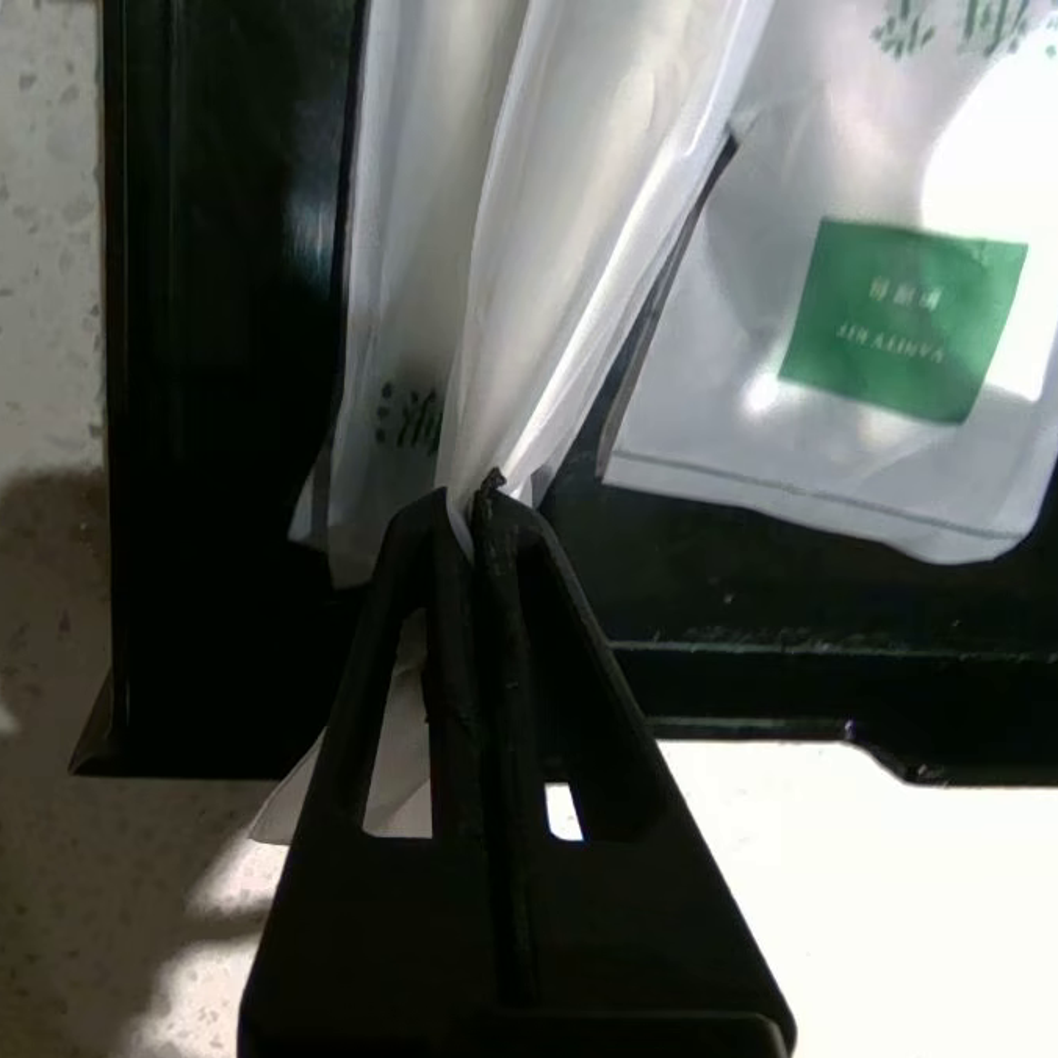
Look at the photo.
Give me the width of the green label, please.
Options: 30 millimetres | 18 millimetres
30 millimetres
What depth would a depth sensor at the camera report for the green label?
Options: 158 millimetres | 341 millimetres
158 millimetres
